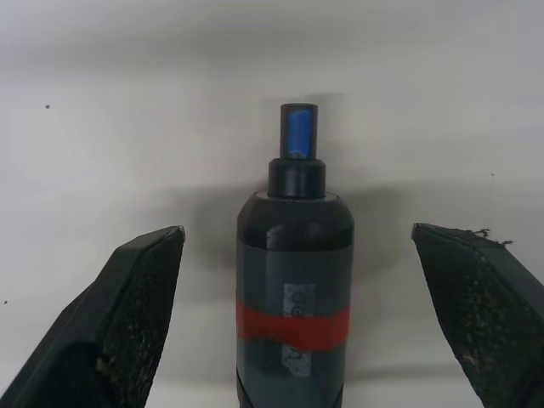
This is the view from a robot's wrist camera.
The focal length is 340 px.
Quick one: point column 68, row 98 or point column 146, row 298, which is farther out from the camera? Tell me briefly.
Point column 68, row 98, by depth.
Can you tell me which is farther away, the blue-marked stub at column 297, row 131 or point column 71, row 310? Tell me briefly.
Probably the blue-marked stub at column 297, row 131.
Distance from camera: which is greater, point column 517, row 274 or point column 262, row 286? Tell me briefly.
Looks like point column 262, row 286.
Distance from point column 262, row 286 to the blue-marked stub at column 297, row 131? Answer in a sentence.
It's about 4.5 cm.
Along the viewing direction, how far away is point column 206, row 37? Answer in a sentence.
Its depth is about 10.3 cm.
